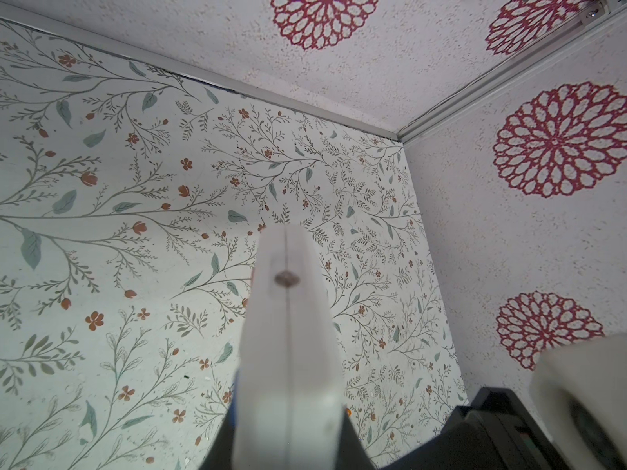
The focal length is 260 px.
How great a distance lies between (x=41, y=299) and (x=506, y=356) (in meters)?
0.85

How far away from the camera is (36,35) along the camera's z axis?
0.28 metres

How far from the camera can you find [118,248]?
28.6cm

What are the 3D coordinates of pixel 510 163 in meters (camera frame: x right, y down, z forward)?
(0.444, -0.153, 0.649)

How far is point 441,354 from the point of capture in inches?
25.45

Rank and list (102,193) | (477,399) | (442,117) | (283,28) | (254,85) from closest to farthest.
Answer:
1. (477,399)
2. (102,193)
3. (283,28)
4. (254,85)
5. (442,117)

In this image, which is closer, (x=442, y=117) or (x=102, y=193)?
(x=102, y=193)

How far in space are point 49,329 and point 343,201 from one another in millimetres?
476

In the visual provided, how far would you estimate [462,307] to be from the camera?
730mm

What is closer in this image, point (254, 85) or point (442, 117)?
point (254, 85)

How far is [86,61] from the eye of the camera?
0.31 metres

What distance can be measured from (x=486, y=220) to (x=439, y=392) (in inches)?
15.40

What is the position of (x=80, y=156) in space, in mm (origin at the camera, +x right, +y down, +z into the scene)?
(-274, -87, 282)

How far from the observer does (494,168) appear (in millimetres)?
672

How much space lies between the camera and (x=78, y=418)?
234mm

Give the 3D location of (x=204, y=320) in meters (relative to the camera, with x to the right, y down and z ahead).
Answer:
(-0.143, 0.103, 0.329)

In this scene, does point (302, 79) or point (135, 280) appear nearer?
point (135, 280)

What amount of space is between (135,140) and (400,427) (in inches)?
24.51

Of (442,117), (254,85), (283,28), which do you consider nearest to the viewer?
(283,28)

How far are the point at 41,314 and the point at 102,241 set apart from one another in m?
0.09

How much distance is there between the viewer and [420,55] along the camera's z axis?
54.9 centimetres

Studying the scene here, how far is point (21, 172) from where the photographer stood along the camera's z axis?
9.64 inches

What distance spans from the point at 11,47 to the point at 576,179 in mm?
913
